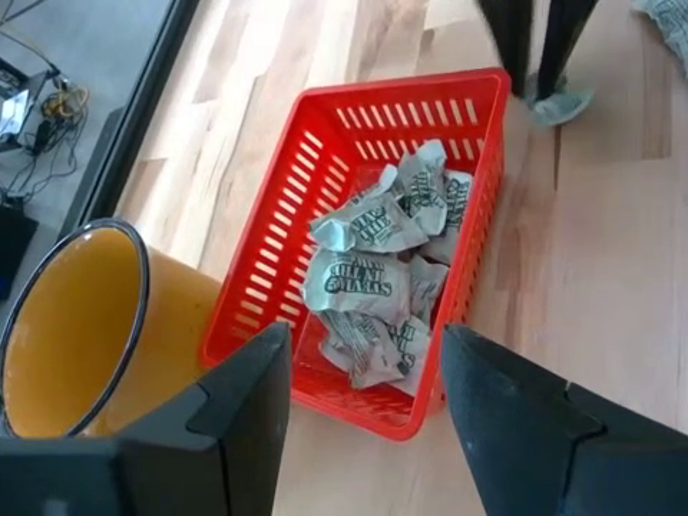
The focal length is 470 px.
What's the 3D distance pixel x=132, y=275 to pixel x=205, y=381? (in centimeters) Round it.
Around 20 centimeters.
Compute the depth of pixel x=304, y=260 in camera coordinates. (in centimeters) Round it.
25 centimeters, roughly.
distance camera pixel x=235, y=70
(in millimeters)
394 millimeters, roughly.
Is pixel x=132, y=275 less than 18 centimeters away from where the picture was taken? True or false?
False
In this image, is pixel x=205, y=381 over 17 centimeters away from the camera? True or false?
False
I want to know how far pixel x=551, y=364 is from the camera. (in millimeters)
I'd say 193 millimeters.
